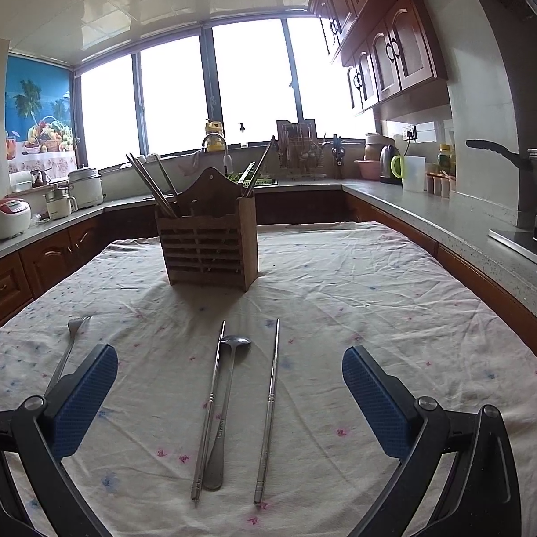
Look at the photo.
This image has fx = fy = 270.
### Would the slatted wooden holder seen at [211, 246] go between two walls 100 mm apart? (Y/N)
N.

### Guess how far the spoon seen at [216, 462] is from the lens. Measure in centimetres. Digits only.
15.6

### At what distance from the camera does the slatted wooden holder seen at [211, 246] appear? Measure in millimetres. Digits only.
403

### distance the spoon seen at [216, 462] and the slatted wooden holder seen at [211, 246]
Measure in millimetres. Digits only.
300

